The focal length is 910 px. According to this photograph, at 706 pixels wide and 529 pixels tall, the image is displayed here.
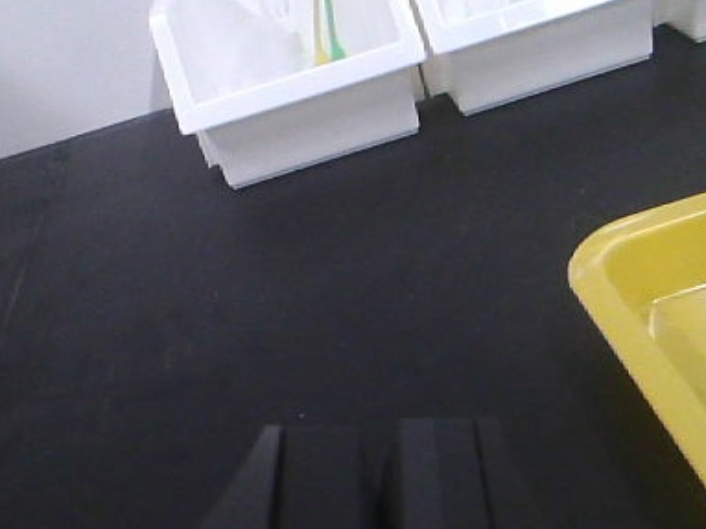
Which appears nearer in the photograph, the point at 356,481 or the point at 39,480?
the point at 356,481

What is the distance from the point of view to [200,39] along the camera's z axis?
2.123 ft

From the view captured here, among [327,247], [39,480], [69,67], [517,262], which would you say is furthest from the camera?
[69,67]

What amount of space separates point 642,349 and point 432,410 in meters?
0.088

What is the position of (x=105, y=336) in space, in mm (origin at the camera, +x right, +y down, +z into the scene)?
(-130, 38, 481)

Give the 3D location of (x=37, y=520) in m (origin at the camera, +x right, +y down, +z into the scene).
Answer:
(-0.127, 0.104, 0.371)

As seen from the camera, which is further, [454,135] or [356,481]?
[454,135]

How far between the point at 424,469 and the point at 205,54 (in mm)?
587

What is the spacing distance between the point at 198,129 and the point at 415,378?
24.2 centimetres

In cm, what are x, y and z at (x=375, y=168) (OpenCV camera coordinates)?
(1.4, -6.0, 56.3)

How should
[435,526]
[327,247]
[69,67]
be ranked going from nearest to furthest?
[435,526] → [327,247] → [69,67]

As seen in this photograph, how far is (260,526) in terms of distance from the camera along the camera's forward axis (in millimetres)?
92

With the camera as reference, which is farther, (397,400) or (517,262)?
(517,262)

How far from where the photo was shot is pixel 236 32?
72.4 centimetres

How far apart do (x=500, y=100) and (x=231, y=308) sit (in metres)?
0.238

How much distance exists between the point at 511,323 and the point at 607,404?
2.72 inches

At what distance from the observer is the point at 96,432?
0.412 metres

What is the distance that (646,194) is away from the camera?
0.453 m

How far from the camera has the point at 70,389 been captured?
1.464 feet

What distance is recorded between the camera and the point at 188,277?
510mm

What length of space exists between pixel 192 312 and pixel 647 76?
32.0cm

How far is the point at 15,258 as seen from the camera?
597mm

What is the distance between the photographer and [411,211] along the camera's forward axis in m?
0.504
